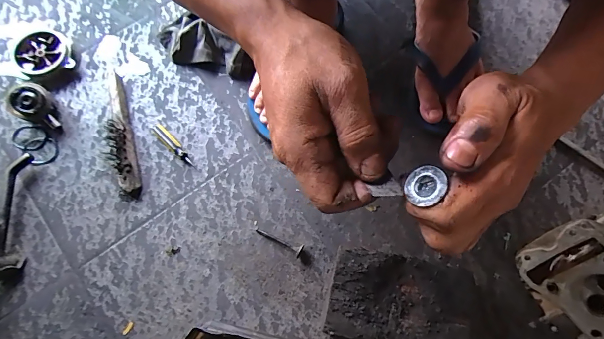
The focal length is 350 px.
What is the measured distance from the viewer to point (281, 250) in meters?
0.484

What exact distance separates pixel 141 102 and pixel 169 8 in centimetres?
17.1

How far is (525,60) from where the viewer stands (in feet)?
1.840

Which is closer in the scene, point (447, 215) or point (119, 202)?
point (447, 215)

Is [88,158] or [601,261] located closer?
[601,261]

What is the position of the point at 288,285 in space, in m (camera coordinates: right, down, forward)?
(-0.019, 0.159, 0.470)

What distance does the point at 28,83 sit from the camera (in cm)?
53.2

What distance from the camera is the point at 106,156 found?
498mm

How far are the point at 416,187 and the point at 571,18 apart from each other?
0.206 meters

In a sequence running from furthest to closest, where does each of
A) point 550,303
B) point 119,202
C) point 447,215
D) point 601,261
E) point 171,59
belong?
point 171,59 → point 119,202 → point 550,303 → point 601,261 → point 447,215

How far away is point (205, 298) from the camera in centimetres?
46.8

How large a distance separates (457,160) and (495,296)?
0.370 meters

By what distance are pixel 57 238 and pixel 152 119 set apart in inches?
8.39

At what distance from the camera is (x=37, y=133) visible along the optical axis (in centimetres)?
53.6

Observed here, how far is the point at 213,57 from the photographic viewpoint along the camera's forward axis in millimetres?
555

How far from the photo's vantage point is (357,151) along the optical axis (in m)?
0.210

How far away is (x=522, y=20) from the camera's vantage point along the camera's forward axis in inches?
22.87

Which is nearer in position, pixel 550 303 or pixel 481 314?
pixel 550 303

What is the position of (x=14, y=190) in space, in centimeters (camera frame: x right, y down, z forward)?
(-40.3, 3.1, 50.2)

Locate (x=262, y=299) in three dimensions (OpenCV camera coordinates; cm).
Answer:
(-5.3, 17.6, 46.5)

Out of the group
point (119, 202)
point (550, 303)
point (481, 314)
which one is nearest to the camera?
point (550, 303)

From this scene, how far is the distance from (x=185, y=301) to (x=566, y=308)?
0.473 meters

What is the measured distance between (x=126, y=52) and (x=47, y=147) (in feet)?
0.609
